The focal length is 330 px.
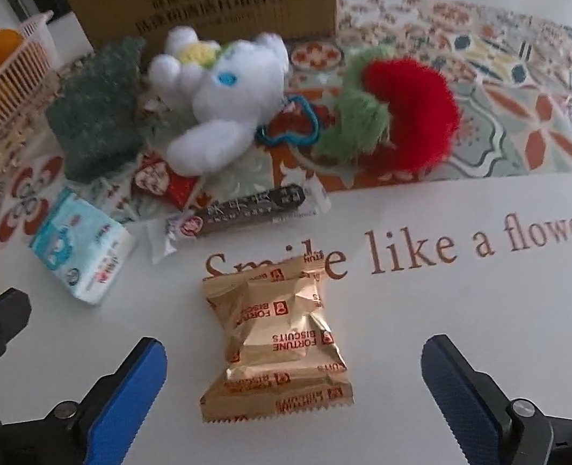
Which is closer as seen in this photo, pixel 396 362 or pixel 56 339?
pixel 396 362

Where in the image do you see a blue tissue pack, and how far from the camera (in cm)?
(84,247), 17.0 cm

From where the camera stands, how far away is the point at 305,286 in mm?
153

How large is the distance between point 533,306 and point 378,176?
12.7 cm

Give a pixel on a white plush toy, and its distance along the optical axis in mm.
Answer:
(218, 102), 184 mm

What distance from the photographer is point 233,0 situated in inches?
8.94

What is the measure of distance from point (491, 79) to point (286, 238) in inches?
9.54

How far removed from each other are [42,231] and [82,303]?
0.192 ft

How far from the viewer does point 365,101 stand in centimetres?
15.9

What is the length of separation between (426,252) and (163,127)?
0.21 meters

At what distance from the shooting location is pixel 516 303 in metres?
0.15

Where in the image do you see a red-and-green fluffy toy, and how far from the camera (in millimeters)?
[396, 113], 160 millimeters

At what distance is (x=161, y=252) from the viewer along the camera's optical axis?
186 millimetres

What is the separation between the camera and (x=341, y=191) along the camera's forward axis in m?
0.20

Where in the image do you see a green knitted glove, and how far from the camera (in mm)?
[100,108], 223 mm

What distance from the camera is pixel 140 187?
7.97 inches

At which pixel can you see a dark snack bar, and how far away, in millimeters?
(245, 210), 181 millimeters

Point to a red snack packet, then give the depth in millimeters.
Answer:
[162,183], 195 millimeters

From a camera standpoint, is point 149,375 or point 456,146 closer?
point 149,375

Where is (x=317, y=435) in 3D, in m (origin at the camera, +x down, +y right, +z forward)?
(0.099, 0.015, 0.140)

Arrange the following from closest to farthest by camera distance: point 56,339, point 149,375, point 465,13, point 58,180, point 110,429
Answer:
point 110,429 → point 149,375 → point 56,339 → point 58,180 → point 465,13

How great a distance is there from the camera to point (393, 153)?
0.17 metres

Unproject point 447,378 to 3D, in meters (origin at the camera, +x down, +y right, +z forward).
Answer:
(0.045, 0.050, 0.086)
